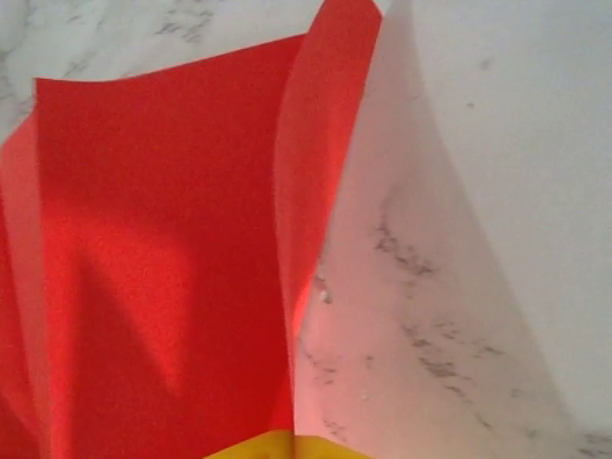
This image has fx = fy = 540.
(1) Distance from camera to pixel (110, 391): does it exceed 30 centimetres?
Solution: No.
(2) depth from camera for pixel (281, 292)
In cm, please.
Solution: Approximately 12.1 centimetres.
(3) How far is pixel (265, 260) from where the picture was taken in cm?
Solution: Approximately 12.3 centimetres.
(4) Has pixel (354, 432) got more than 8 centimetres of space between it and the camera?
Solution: Yes.
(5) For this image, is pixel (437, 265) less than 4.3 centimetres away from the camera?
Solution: No.
